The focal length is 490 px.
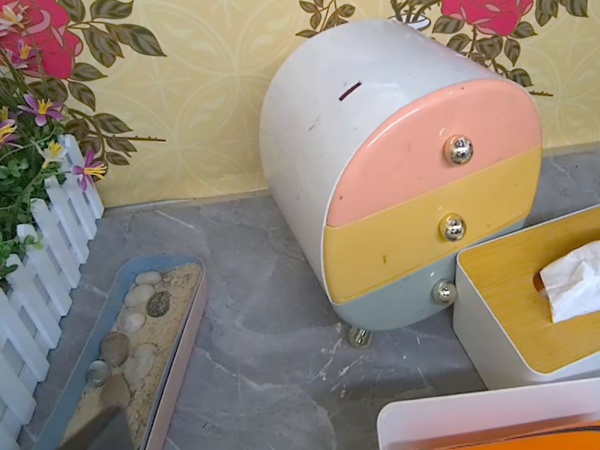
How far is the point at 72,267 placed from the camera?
0.598 metres

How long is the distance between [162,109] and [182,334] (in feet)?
0.904

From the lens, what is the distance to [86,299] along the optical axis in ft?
1.923

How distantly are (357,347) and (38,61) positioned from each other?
46.1cm

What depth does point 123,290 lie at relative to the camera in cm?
54.6

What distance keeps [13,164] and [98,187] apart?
7.55 inches

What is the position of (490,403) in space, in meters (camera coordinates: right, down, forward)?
(0.139, 0.118, 0.352)

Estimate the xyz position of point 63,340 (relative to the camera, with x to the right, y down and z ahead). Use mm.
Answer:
(-236, 106, 552)

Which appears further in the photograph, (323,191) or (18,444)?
(18,444)

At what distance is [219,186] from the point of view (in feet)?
2.316

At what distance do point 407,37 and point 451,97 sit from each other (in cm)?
11.7

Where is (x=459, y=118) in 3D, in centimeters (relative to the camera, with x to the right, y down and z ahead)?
(12.3, -7.7, 35.3)

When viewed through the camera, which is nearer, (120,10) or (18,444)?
(18,444)

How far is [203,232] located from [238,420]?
245 mm

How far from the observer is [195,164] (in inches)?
26.81

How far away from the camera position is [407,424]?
13.98 inches

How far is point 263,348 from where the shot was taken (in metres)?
0.515

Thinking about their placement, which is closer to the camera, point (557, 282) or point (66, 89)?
point (557, 282)

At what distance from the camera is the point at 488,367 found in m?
0.435

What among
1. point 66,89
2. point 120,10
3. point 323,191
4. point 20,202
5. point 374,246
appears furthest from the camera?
point 66,89

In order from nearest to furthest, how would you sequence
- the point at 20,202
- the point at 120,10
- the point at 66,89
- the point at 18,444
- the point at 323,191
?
the point at 323,191 < the point at 18,444 < the point at 20,202 < the point at 120,10 < the point at 66,89

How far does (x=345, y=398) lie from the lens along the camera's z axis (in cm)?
46.8

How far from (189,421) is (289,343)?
0.357ft
